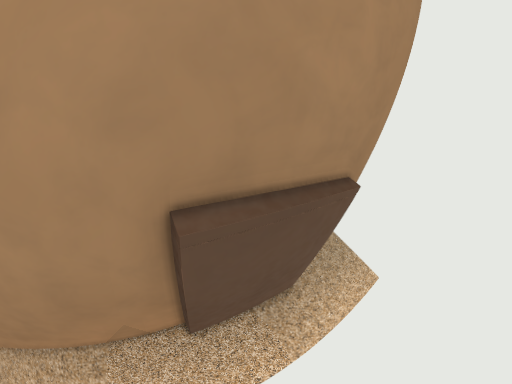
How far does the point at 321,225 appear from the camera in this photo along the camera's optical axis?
710 mm

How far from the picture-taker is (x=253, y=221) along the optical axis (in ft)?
1.411

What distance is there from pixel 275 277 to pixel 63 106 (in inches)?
35.00

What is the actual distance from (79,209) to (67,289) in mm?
302

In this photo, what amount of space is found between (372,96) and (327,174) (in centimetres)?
31.9

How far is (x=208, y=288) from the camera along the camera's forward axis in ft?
1.722

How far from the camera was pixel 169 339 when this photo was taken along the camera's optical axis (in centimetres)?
71.2

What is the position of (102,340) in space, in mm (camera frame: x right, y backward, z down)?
(-727, -529, 703)

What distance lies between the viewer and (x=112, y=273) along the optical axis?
0.370 m

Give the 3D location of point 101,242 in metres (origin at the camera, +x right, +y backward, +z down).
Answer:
(-0.320, -0.309, 0.105)

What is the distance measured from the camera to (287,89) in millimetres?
347

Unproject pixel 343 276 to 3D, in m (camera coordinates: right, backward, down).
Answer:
(0.670, -1.305, 0.647)

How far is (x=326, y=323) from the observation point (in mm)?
968

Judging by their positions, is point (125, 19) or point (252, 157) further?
point (252, 157)

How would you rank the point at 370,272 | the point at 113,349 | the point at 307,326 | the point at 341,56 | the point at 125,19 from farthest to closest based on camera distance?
the point at 370,272 → the point at 307,326 → the point at 113,349 → the point at 341,56 → the point at 125,19

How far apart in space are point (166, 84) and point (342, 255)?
167.3cm

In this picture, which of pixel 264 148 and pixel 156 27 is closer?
pixel 156 27

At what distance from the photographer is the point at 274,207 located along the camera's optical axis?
469 millimetres

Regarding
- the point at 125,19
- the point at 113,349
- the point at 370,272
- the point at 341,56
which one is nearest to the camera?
the point at 125,19

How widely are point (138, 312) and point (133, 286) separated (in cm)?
21.3

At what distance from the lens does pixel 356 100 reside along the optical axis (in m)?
0.485

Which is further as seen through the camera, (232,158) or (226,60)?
(232,158)

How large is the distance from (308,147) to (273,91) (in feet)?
0.670
